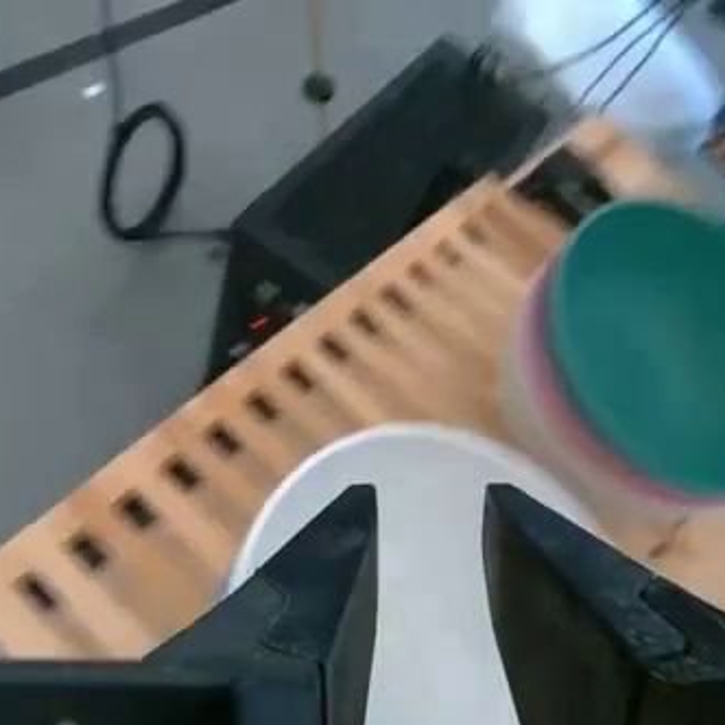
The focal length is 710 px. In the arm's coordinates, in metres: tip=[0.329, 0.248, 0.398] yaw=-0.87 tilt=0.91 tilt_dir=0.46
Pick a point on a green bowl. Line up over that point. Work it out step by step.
Green bowl: pixel (678, 328)
Spot straight below the gripper: (241, 700)
Gap right in the image ≈ 0.196 m
Gap up in the image ≈ 0.176 m
Image right, in the arm's axes = (cos(yaw), sin(yaw)) = (cos(-0.87), sin(-0.87)) = (0.645, -0.764)
Image up, in the arm's axes = (-sin(yaw), cos(yaw)) = (0.764, 0.645)
Move = gap right * image right + gap up * image up = 0.196 * (0.645, -0.764) + 0.176 * (0.764, 0.645) = (0.261, -0.036) m
Goal = tip + move = (0.329, 0.248) + (0.261, -0.036) = (0.590, 0.212) m
Distance to move = sqrt(0.261^2 + (-0.036)^2) = 0.263 m
Lined up before moving (within 0.02 m)? 0.263 >= 0.02, so no
